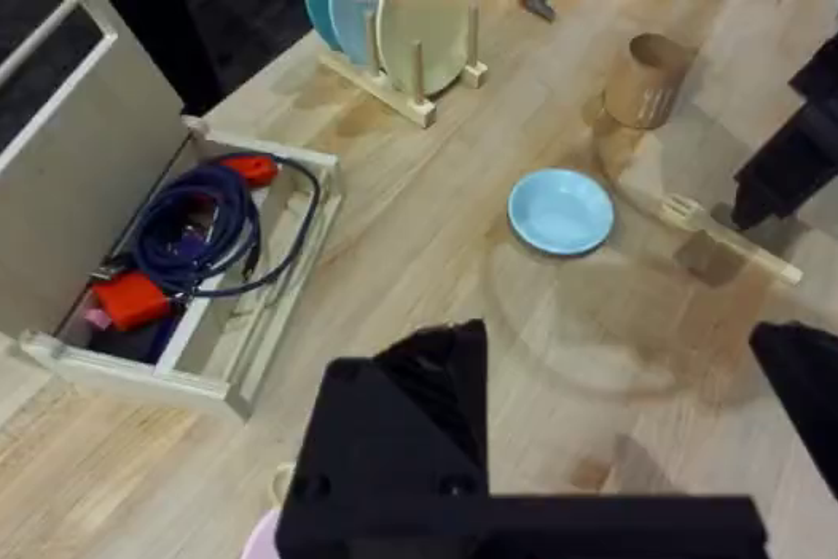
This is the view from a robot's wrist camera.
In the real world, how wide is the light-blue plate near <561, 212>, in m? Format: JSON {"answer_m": 0.081}
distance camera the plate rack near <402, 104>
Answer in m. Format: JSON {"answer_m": 0.476}
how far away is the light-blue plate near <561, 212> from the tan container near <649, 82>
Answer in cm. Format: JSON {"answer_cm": 12.8}
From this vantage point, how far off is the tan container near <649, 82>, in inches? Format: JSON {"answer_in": 18.0}
